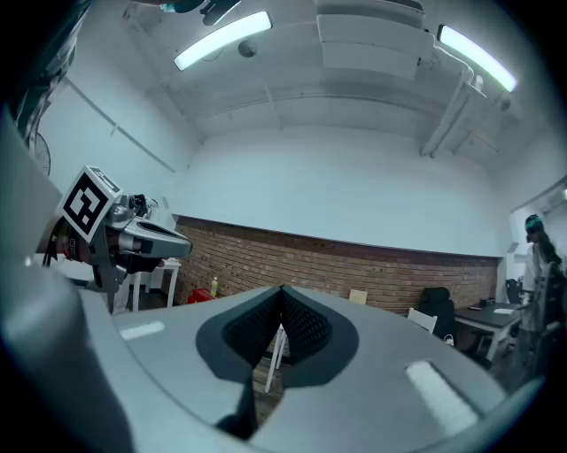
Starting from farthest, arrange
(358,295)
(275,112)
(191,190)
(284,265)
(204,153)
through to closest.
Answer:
(204,153) → (191,190) → (275,112) → (284,265) → (358,295)

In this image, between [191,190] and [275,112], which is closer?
[275,112]

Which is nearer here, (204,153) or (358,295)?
(358,295)

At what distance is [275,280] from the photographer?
53.80 inches

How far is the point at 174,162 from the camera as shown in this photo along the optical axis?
6.135 ft

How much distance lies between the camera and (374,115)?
51.64 inches

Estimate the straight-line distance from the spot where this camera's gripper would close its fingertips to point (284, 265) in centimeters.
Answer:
136.2

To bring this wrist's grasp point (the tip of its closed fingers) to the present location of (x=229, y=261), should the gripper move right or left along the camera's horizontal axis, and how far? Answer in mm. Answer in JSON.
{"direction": "left", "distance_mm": 652}

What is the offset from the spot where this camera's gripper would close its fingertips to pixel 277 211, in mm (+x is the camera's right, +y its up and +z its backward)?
(-53, 158, -1344)

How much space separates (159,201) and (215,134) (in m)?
1.625

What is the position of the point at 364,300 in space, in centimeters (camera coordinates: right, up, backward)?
(76.4, -74.4, -103.8)

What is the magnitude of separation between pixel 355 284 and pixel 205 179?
2.483 m

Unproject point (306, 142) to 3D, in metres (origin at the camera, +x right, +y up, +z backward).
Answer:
(0.316, 1.100, -1.678)

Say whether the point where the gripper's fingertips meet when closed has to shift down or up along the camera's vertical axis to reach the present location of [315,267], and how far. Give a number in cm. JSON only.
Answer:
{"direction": "down", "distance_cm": 42.6}

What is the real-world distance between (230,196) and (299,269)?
123.2 centimetres

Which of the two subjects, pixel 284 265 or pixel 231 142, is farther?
pixel 231 142

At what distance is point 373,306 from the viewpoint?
106.1cm

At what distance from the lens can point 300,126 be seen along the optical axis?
5.913 ft

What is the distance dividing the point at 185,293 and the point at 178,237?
2136 millimetres

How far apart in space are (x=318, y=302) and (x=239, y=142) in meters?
2.484

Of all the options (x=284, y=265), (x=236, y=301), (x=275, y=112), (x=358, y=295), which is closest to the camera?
(x=236, y=301)

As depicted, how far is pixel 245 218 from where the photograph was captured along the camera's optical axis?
1.519 metres

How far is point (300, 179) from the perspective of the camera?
151.1cm

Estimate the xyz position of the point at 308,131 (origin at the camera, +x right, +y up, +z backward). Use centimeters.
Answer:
(37.5, 132.7, -173.5)

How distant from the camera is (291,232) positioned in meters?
1.349

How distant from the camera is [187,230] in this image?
6.170 ft

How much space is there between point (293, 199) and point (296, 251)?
571 mm
